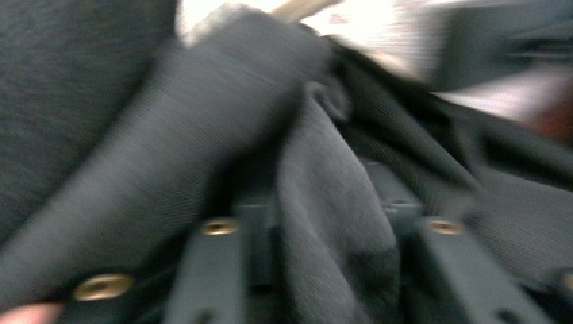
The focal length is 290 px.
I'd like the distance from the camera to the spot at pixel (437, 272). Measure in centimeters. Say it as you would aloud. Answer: Six centimetres.
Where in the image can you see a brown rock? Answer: No brown rock in this image.
